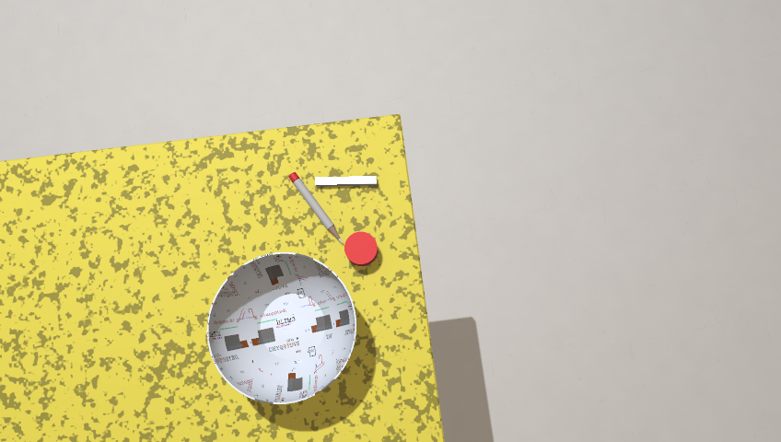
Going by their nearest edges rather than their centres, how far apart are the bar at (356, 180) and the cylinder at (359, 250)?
Roughly 63 millimetres.
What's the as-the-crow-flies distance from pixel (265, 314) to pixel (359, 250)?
Roughly 138 millimetres.
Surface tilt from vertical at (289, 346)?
Roughly 90 degrees.
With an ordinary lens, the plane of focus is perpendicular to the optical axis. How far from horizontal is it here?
Roughly 11 degrees.
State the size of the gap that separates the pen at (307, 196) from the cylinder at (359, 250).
Roughly 5 millimetres.
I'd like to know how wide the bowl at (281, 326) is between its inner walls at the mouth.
Roughly 159 millimetres.
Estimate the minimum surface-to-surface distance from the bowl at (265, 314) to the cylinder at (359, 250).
Roughly 38 millimetres.
